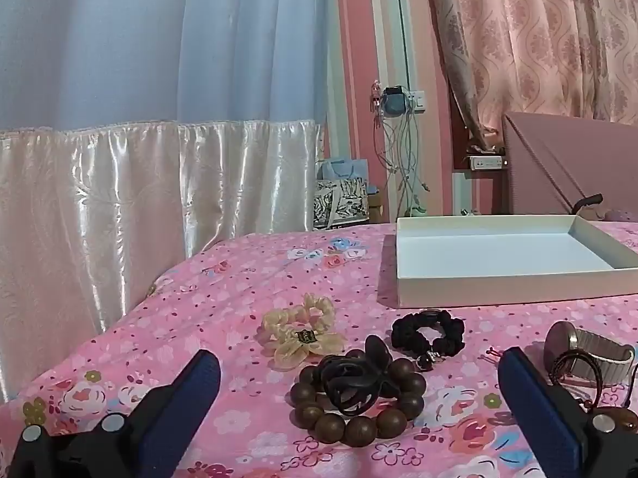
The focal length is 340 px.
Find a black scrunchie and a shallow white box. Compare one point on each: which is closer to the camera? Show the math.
Black scrunchie: pixel (407, 338), depth ~ 27.3 cm
Shallow white box: pixel (453, 261), depth ~ 44.8 cm
Depths: 27.3 < 44.8
Closer to the camera: black scrunchie
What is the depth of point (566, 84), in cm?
118.8
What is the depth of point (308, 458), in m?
0.174
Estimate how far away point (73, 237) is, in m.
0.289
